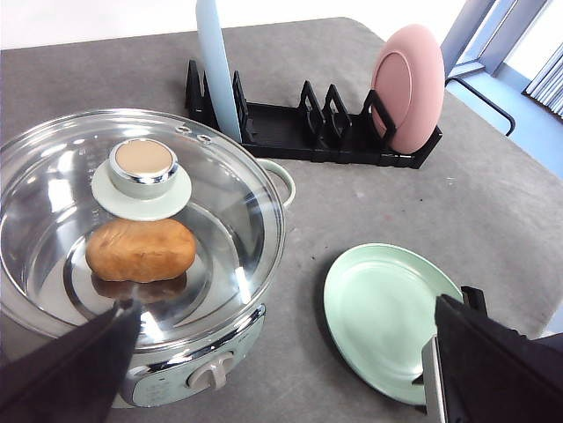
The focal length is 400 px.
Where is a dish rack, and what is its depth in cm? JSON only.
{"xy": [305, 131], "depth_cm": 67.6}
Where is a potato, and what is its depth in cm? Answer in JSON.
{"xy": [126, 250], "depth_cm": 35.0}
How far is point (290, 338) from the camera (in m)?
0.442
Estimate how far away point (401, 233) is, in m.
0.601
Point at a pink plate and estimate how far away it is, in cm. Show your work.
Position in the image: (407, 81)
Edges: (407, 25), (407, 153)
Span in the image = 153 − 25 = 128 px
Actual span ≈ 19.0 cm
Distance from the camera = focal length × actual span ÷ span in the image = 400 × 19.0 ÷ 128 = 59.4 cm
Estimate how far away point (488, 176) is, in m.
0.771
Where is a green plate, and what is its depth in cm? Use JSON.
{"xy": [382, 288], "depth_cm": 51.9}
